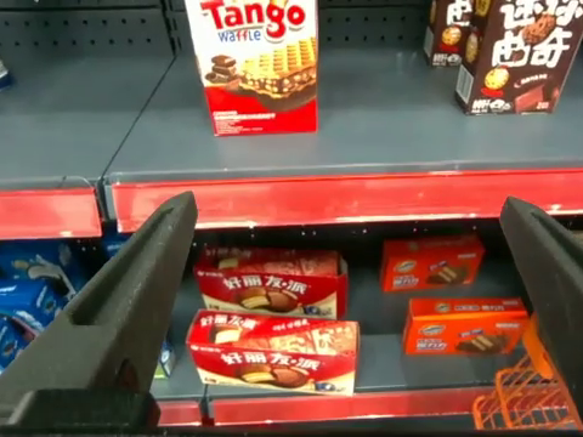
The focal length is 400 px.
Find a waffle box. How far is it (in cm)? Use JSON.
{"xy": [275, 352], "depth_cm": 52.9}
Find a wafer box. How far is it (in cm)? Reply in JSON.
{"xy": [473, 327], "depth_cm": 58.5}
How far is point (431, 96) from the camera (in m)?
0.418
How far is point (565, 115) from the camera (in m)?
0.387
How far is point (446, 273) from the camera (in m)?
0.716
